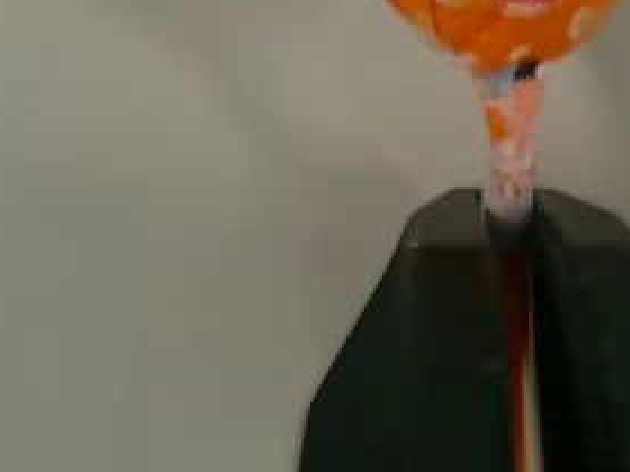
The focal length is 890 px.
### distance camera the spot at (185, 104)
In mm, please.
approx. 123 mm

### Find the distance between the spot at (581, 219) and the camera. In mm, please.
approx. 86 mm

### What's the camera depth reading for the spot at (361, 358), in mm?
approx. 71 mm

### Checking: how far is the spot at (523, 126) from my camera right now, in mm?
approx. 92 mm

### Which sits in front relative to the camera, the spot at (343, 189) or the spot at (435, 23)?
the spot at (435, 23)

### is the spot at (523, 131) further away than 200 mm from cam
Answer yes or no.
no

